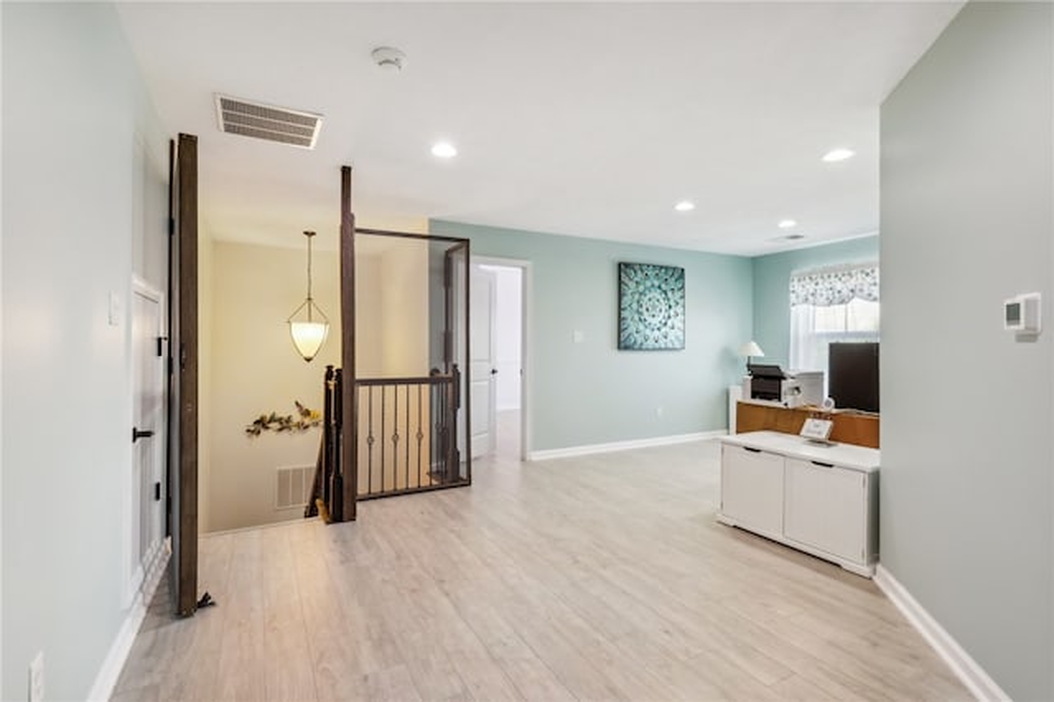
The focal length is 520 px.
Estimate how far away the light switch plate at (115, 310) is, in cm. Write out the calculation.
Opposite edges: (115, 291), (114, 326)
Physical span ≈ 12.5 cm
Apparent span = √((115 - 114)² + (326 - 291)²) = 35 px
Distance = focal length × physical span / apparent span = 520 × 12.5 / 35 = 185.7 cm
